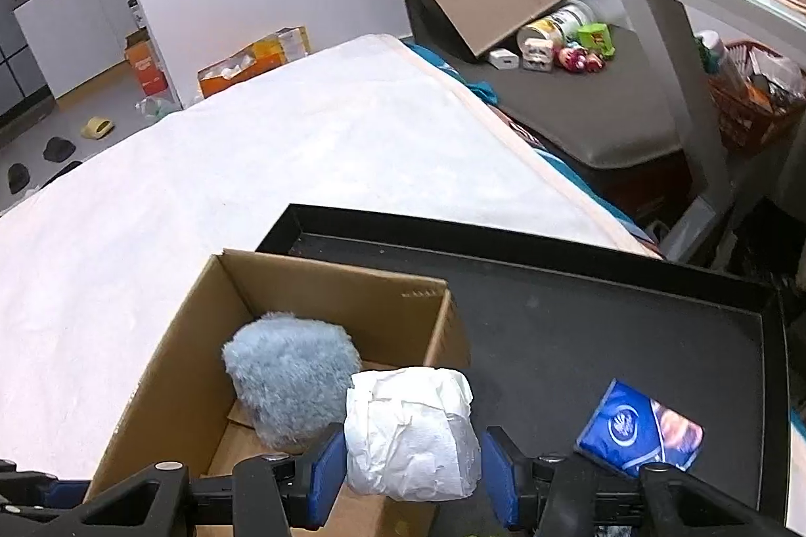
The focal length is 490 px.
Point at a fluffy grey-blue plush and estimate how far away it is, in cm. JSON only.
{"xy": [290, 369], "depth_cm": 24.4}
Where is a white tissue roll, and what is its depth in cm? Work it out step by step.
Location: (407, 428)
Edges: (407, 368), (416, 500)
Size in the image = sqrt((416 - 407)**2 + (500 - 368)**2) = 132 px
True size ~ 3.6 cm
Distance = focal length * true size / size in the image = 490 * 3.6 / 132 = 13.4 cm
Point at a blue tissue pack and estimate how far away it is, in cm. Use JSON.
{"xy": [630, 430], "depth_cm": 26.1}
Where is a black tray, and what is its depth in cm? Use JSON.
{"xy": [560, 318], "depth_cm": 33.5}
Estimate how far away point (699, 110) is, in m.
0.405
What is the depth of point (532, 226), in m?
0.387
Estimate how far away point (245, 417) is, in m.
0.310
